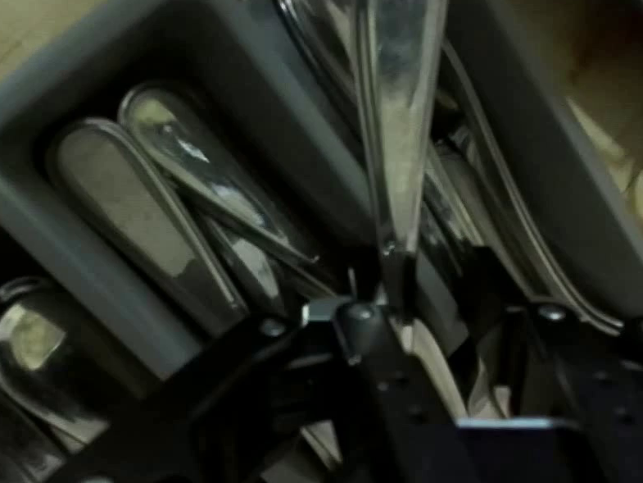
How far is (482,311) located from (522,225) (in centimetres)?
4.8

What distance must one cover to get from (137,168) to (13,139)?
3.1 cm

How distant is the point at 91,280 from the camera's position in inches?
5.15

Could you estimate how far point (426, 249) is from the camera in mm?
179

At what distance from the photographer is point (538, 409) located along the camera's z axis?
113mm

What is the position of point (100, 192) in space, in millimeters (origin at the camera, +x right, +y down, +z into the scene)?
(-56, -12, 150)

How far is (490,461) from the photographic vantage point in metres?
0.089

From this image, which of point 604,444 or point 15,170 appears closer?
point 604,444

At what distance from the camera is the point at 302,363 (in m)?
0.118

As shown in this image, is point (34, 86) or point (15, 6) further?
point (15, 6)

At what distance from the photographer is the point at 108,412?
14.1 centimetres

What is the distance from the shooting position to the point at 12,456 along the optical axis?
0.132m

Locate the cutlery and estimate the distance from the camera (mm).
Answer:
(133, 203), 153 mm

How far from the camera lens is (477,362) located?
0.188 m

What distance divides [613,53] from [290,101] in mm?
146

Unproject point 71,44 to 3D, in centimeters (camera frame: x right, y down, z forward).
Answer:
(-5.0, -3.9, 11.8)

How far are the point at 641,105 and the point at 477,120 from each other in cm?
9.5

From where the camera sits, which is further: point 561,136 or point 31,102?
point 561,136
